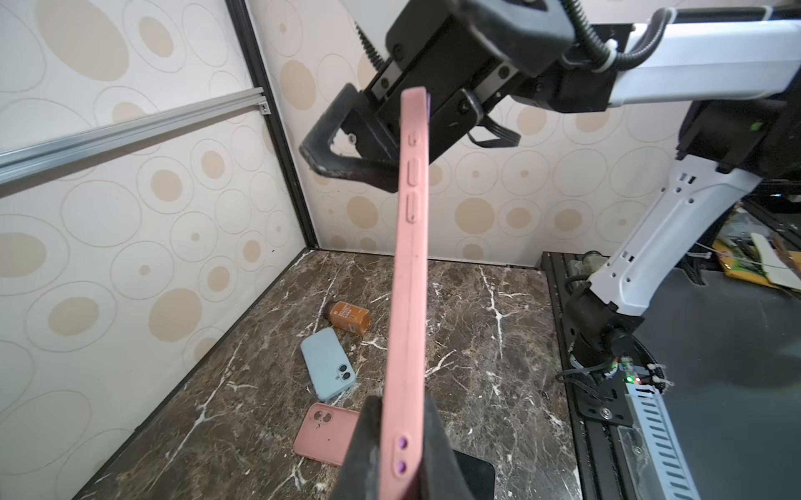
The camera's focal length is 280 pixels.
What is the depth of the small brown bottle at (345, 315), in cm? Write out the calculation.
True size: about 10.9 cm
Endpoints: (324, 308), (369, 324)
Apparent size = sqrt((369 - 324)^2 + (324 - 308)^2) = 48 px
Depth = focal length * true size / apparent size = 280 * 10.9 / 48 = 63.6 cm
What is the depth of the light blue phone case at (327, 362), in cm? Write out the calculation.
True size: about 7.5 cm
Endpoints: (309, 372), (345, 354)
Apparent size = sqrt((345 - 309)^2 + (372 - 354)^2) = 40 px
Depth = focal length * true size / apparent size = 280 * 7.5 / 40 = 52.5 cm
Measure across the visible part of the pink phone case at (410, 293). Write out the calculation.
True size: about 1.0 cm
Endpoints: (392, 293), (426, 294)
Apparent size = sqrt((426 - 392)^2 + (294 - 293)^2) = 34 px
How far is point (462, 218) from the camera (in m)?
0.772
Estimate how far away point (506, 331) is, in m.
0.569
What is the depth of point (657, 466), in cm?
36.9
